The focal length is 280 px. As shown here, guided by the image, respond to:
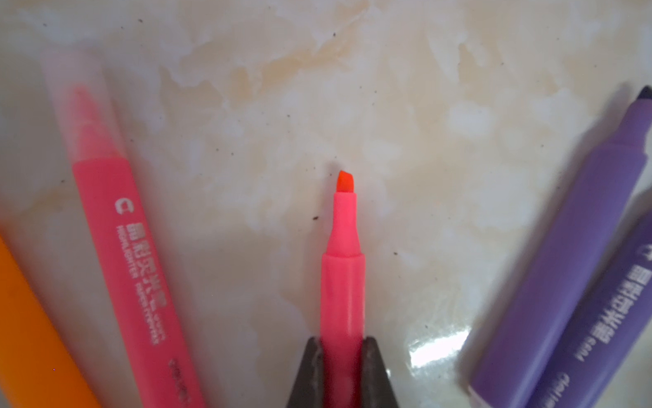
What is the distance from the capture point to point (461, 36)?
101 millimetres

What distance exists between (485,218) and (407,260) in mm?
33

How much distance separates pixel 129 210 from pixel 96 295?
34mm

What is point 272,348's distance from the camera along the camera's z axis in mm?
103

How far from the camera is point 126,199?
3.77 inches

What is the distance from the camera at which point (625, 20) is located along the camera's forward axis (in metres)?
0.100

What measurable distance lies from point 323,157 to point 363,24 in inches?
1.95

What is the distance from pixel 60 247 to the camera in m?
0.104

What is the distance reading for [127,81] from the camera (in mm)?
104

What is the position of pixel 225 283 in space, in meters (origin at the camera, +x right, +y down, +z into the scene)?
(-0.036, 0.027, 0.103)

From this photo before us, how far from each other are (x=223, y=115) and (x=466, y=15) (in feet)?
0.323

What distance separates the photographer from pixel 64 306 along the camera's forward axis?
104 millimetres

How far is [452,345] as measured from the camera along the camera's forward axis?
10.1cm

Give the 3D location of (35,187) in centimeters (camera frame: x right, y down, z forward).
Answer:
(-10.4, -0.6, 10.5)

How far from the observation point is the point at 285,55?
0.103m

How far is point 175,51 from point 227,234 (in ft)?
0.216

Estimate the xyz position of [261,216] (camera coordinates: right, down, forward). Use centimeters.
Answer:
(-2.3, 0.4, 10.3)
